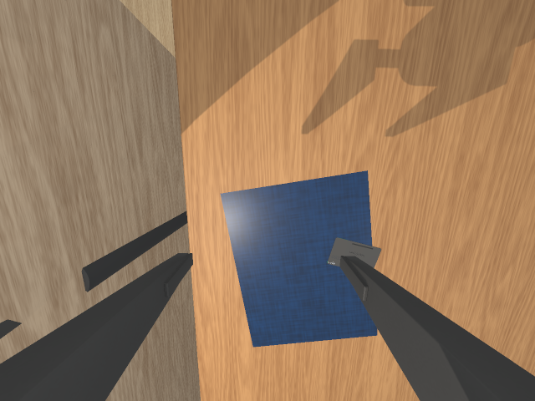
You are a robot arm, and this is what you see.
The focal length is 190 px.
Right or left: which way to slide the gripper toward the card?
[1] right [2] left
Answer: 1
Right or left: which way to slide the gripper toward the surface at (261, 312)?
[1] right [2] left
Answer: 2
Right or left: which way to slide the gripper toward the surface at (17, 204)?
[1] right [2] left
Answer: 2
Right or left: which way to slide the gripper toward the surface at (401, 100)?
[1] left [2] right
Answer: 2
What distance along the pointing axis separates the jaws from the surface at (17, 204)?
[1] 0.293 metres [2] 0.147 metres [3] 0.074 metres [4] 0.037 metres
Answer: 2
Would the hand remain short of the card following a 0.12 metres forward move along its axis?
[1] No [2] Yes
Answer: 2
